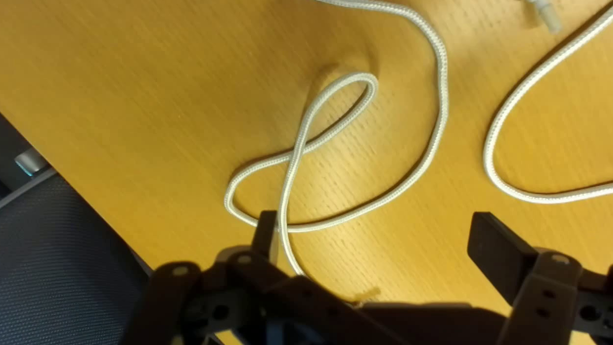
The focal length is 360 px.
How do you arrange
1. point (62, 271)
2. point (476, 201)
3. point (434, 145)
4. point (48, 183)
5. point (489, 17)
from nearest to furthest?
point (489, 17) < point (434, 145) < point (476, 201) < point (48, 183) < point (62, 271)

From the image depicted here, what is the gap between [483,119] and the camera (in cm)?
23.4

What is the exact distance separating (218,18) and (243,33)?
18 mm

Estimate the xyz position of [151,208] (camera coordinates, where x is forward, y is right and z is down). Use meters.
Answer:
(0.318, -0.137, 0.032)

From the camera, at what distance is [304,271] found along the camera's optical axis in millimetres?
325

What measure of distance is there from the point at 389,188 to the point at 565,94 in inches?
4.88

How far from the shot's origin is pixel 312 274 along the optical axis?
1.064 ft

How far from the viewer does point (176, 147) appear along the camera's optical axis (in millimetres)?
283

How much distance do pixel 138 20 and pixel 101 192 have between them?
15.8 centimetres

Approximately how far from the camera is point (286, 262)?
1.049ft

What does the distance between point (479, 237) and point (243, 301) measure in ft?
0.33

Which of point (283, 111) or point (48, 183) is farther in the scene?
point (48, 183)

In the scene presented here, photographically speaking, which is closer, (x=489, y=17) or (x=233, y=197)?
(x=489, y=17)

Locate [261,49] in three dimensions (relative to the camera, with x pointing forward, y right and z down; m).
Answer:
(0.236, -0.029, -0.081)

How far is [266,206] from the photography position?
29.6 cm

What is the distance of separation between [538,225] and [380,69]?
6.53 inches

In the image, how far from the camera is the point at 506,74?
0.22 metres

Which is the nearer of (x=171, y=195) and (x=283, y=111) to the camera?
(x=283, y=111)

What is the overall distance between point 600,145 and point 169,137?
11.78 inches

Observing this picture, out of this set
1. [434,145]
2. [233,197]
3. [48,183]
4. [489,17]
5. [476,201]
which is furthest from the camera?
[48,183]

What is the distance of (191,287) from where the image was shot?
9.9cm

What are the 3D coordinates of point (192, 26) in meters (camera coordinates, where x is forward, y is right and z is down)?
(0.236, -0.074, -0.096)

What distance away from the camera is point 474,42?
214 mm
